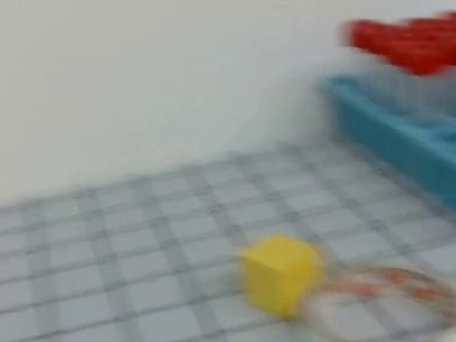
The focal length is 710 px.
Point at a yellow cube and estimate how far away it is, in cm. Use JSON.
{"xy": [282, 265], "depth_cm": 41.3}
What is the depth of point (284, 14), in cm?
63.3
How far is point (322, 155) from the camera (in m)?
0.647
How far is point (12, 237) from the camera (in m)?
0.570
